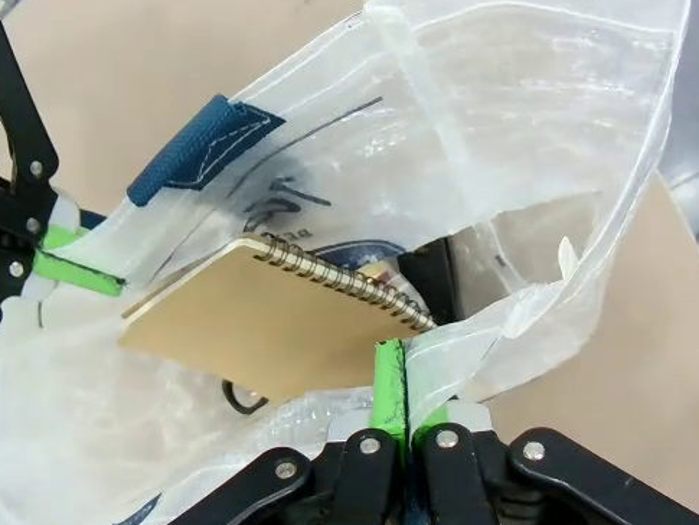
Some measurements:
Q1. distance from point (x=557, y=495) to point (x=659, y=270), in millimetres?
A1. About 337 millimetres

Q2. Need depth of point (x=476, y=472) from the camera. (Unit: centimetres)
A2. About 9 centimetres

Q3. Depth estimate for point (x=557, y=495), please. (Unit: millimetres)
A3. About 86 millimetres

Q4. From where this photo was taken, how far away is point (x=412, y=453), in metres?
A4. About 0.11 metres

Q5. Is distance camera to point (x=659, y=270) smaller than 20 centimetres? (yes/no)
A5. No

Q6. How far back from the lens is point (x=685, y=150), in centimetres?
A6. About 112 centimetres

